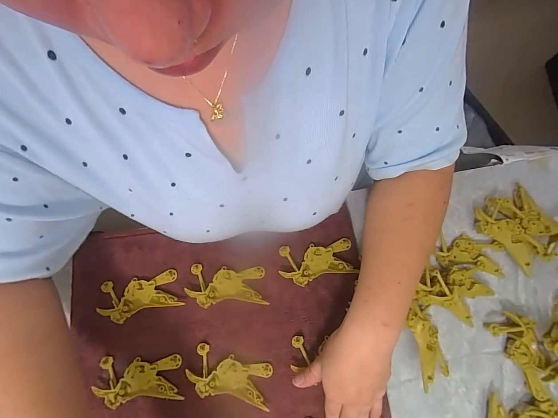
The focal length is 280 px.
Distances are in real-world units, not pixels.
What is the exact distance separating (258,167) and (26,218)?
0.718 ft

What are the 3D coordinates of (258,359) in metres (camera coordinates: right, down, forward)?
(-0.026, 0.192, 0.358)

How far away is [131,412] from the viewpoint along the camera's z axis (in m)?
0.346

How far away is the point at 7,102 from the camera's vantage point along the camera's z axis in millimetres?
191

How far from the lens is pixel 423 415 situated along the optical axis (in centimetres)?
35.2

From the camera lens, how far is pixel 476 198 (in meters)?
0.419

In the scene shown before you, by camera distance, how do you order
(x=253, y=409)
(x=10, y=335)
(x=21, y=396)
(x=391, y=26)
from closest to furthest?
(x=391, y=26) → (x=21, y=396) → (x=10, y=335) → (x=253, y=409)

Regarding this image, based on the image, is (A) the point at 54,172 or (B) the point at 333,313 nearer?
(A) the point at 54,172

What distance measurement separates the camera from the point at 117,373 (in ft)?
1.161

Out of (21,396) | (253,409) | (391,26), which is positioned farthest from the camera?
(253,409)

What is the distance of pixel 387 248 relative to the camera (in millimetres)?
292

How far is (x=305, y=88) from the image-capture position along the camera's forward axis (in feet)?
0.695

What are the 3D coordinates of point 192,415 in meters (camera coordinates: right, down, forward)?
(-0.105, 0.252, 0.344)

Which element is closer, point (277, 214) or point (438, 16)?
point (438, 16)

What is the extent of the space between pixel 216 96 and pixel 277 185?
10.0 centimetres

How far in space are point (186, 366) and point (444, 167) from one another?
1.264 feet

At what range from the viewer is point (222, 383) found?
346 mm

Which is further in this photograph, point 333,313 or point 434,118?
point 333,313

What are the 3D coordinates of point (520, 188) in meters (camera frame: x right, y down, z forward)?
(0.354, -0.030, 0.412)

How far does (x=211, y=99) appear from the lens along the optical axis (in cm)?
20.8

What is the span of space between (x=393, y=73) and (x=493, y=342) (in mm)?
371

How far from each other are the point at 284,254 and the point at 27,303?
28.0 cm

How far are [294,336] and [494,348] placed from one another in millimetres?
262
